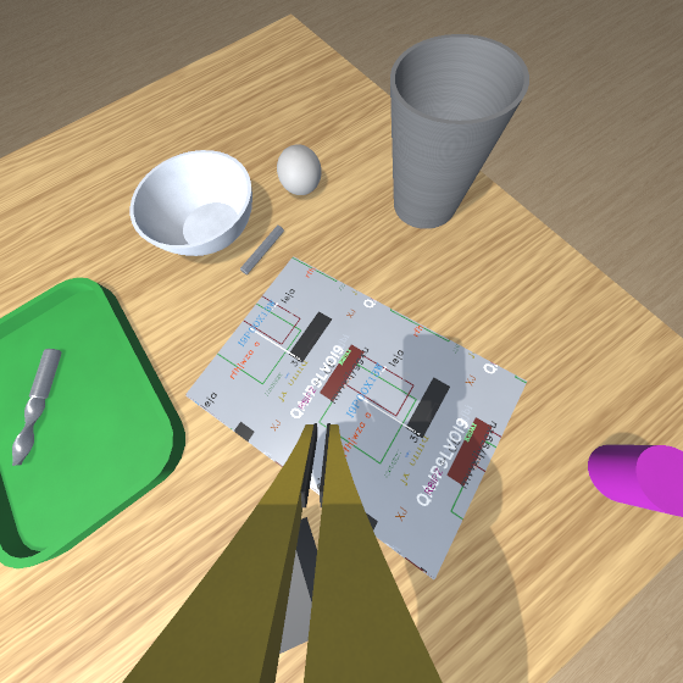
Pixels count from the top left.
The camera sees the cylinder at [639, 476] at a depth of 0.160m.
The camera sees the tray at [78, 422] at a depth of 0.225m.
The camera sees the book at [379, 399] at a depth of 0.203m.
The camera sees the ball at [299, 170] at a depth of 0.252m.
